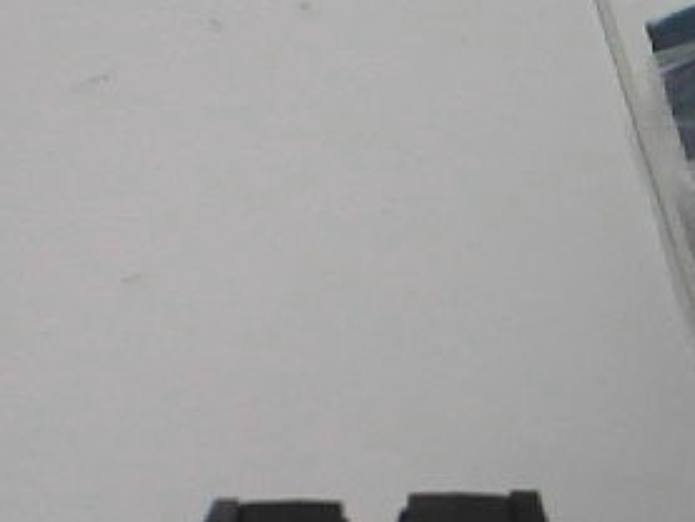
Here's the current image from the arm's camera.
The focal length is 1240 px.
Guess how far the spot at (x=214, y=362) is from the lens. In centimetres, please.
78.8 centimetres

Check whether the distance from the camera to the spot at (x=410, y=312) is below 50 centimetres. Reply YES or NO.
NO

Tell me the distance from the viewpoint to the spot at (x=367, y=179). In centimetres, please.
84.4 centimetres

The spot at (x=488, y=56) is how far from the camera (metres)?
0.889 metres

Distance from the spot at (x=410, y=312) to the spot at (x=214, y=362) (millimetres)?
147 millimetres

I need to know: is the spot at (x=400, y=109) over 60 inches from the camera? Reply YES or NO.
NO

